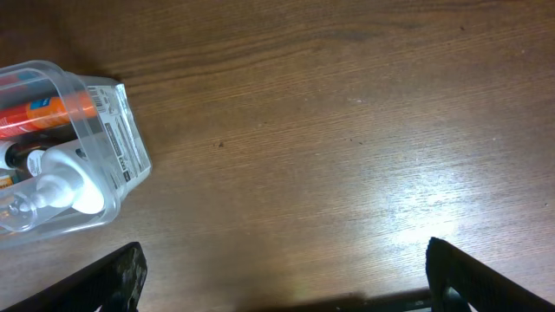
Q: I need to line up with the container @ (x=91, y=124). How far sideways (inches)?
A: Close to 6.0 in to the left.
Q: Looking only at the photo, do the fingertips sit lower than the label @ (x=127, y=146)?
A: Yes.
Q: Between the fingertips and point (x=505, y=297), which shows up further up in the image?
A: The fingertips are further up in the image.
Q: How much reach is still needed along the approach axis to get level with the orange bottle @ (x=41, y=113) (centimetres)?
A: Approx. 17.7 cm.
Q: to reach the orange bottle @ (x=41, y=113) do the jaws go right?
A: no
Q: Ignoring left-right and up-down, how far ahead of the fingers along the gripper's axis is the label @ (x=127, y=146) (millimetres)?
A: Around 181 mm forward.
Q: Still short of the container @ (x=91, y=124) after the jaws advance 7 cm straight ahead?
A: yes
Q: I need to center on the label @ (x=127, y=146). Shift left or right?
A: Left, judging by the image.
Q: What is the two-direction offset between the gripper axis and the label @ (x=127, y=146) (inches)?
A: It's 5.7 in to the left and 1.4 in down in the gripper's frame.
